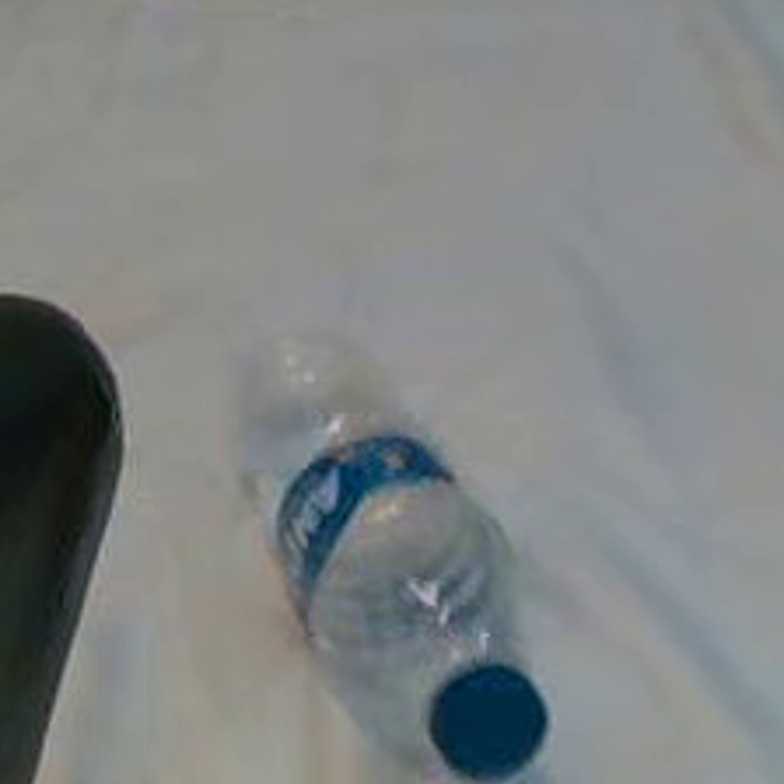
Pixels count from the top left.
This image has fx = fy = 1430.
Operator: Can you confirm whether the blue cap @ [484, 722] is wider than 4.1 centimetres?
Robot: No.
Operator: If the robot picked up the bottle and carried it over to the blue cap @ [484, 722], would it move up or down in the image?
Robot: Down.
